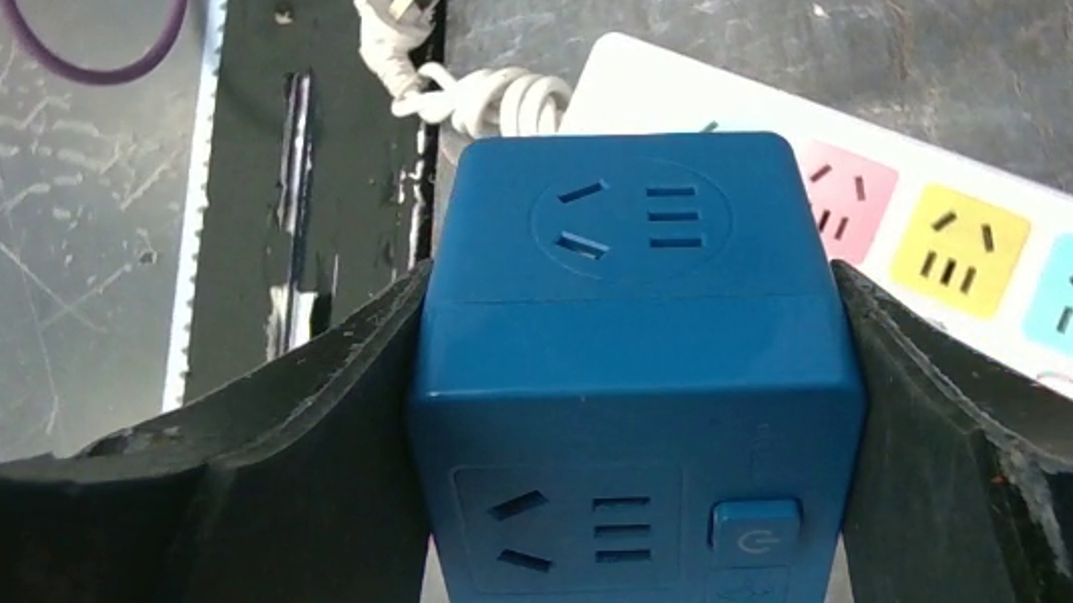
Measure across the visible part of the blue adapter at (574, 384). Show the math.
Real size ≈ 5.6 cm
Endpoints: (413, 391), (859, 374)
Apparent size = √((859 - 413)² + (391 - 374)²) = 446 px
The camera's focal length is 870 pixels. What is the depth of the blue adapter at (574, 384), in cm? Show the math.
Depth = focal length × real size / apparent size = 870 × 5.6 / 446 = 10.9 cm
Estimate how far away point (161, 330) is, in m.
0.400
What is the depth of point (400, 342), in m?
0.110
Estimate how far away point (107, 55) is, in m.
0.436
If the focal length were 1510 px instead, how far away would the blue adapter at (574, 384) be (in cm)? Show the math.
Depth = focal length × real size / apparent size = 1510 × 5.6 / 446 = 19.0 cm
